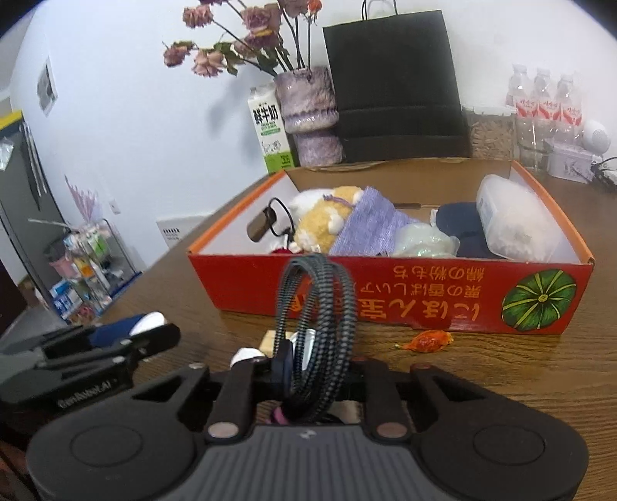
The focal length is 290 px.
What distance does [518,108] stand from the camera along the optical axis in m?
0.38

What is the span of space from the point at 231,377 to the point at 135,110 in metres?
1.22

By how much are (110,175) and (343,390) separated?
5.136 ft

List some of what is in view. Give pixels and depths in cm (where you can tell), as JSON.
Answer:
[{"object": "plush toy", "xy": [323, 219], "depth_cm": 27.9}, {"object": "orange candy", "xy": [430, 341], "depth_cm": 18.4}, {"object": "box", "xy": [425, 290], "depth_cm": 17.7}, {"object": "coiled black braided cable", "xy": [319, 308]}]

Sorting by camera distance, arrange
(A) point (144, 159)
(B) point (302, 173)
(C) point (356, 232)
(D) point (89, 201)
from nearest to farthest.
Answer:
(C) point (356, 232) → (B) point (302, 173) → (A) point (144, 159) → (D) point (89, 201)

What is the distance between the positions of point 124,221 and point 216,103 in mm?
985

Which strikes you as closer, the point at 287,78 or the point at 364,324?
the point at 364,324

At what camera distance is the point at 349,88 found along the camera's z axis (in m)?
0.48

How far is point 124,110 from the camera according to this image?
0.85 m

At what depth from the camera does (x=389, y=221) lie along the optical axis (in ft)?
0.98

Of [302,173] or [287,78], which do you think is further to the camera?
[287,78]

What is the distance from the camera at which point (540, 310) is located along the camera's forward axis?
151mm

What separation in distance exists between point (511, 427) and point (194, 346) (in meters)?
0.26

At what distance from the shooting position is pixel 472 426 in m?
0.05

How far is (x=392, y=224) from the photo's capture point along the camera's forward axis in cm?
29.7

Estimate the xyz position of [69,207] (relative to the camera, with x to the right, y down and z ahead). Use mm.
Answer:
(-1853, -546, 1585)

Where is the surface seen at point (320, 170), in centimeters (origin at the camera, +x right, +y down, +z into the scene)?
(1.6, -15.1, 38.4)

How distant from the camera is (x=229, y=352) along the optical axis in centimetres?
23.7
